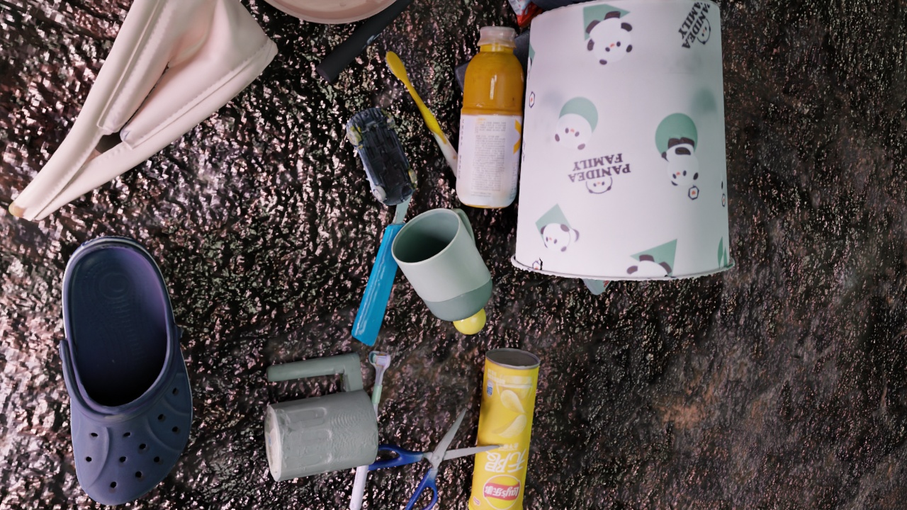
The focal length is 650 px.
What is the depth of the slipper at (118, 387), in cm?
58.7
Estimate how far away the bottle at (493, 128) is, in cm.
70.5
